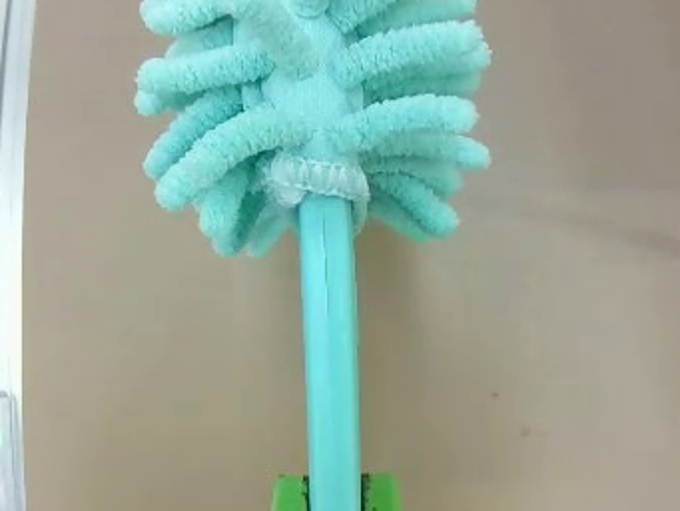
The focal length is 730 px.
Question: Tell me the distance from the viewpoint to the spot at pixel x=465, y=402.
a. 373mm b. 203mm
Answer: a.

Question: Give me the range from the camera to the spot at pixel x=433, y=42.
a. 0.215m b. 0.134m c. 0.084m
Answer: b.

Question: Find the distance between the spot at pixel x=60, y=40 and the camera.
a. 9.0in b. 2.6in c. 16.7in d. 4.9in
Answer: c.

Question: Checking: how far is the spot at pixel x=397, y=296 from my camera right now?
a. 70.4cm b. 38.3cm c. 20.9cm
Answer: b.

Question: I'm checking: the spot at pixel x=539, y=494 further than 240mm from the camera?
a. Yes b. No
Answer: a.

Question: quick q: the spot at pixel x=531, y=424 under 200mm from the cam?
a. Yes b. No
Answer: b.

